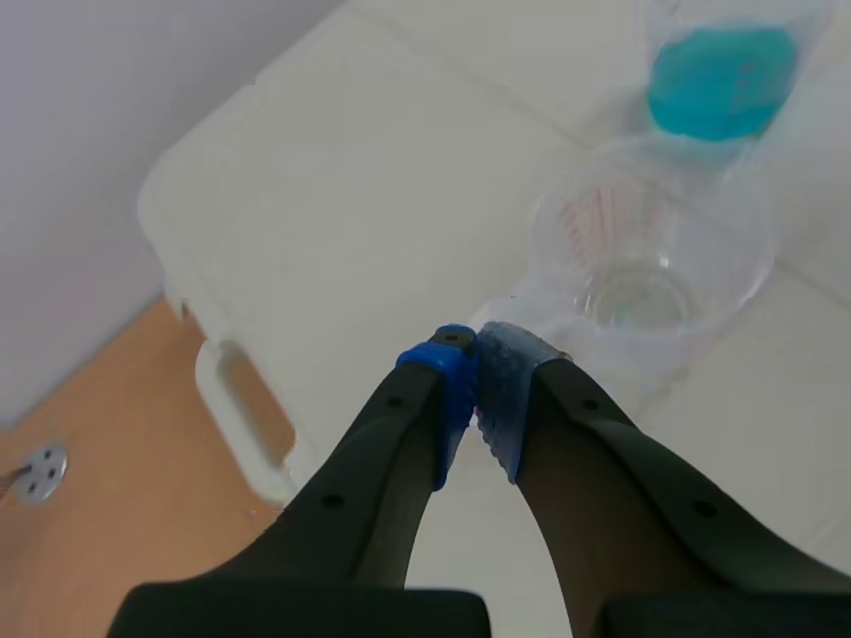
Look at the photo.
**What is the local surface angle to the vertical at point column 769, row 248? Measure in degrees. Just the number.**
90

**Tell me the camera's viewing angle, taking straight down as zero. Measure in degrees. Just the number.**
31

